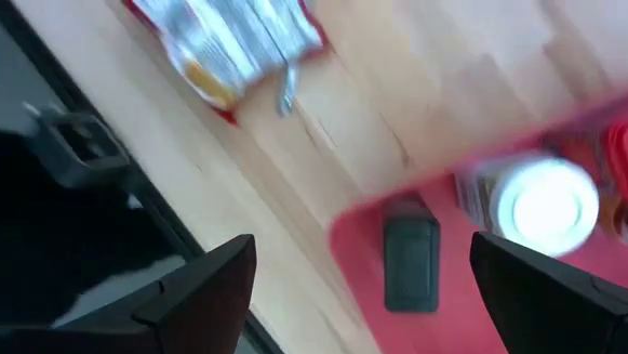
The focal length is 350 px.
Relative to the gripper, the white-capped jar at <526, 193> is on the right.
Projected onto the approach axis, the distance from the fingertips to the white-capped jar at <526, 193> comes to 5.6cm.
